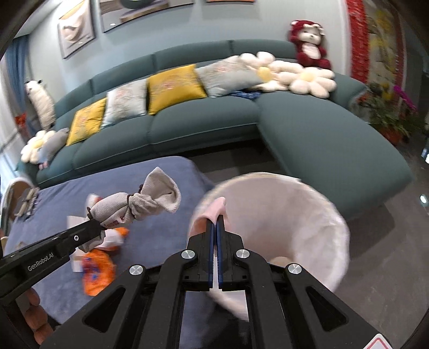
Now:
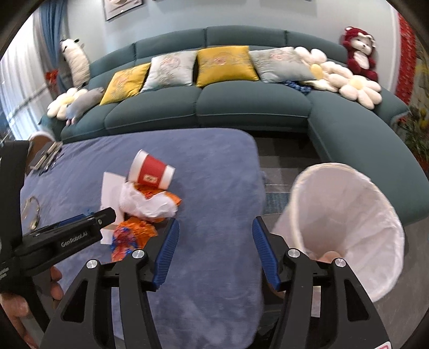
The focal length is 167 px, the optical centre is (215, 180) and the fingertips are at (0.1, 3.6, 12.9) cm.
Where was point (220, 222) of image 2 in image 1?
[158, 245]
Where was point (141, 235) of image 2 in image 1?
[101, 262]
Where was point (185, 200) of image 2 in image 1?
[131, 229]
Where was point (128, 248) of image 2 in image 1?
[93, 273]
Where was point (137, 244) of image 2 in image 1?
[99, 269]
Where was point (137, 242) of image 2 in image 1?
[99, 268]
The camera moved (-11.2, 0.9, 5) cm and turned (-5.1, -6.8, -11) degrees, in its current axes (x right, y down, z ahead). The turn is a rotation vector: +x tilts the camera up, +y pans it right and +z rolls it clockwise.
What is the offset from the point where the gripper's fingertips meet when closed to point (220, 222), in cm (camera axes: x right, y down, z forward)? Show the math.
In image 1: (158, 245)
Lens distortion: too large to triangulate
Depth by eye ≈ 29.5 cm
Right of the camera ≈ 0.9 cm
Down from the camera ≈ 7.7 cm
Offset = (right, down, depth) - fingertips = (0.9, 7.7, 29.5) - (0.1, 3.6, 12.9) = (0.8, 4.1, 16.6) cm
If I closed now, would that point be between the fingertips? no
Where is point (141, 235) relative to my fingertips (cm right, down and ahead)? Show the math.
In image 1: (101, 262)
Lens distortion: too large to triangulate
Depth by eye ≈ 24.2 cm
Right of the camera ≈ -12.0 cm
Down from the camera ≈ 8.9 cm
Offset = (right, down, depth) - fingertips = (-12.0, 8.9, 24.2) - (0.1, 3.6, 12.9) = (-12.1, 5.3, 11.3) cm
If I closed now, would that point be between the fingertips? no
